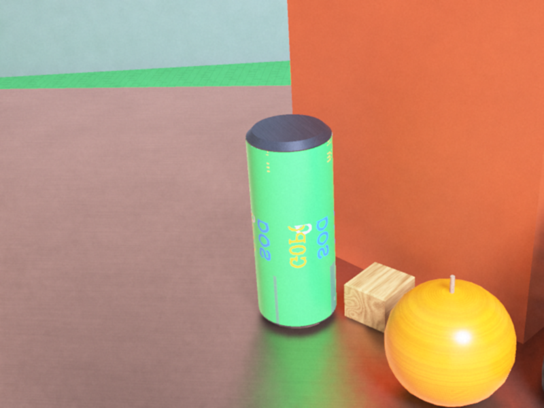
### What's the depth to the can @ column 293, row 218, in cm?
49.0 cm.

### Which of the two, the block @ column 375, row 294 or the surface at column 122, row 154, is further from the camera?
My answer is the surface at column 122, row 154.

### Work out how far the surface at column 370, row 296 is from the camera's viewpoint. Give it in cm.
Its depth is about 51.7 cm.

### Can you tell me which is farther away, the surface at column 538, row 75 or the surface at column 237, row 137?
Probably the surface at column 237, row 137.

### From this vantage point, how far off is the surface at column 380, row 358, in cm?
It's 50.1 cm away.

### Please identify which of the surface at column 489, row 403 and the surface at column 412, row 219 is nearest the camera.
Closer: the surface at column 489, row 403

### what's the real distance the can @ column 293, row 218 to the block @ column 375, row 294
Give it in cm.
I get 7.7 cm.

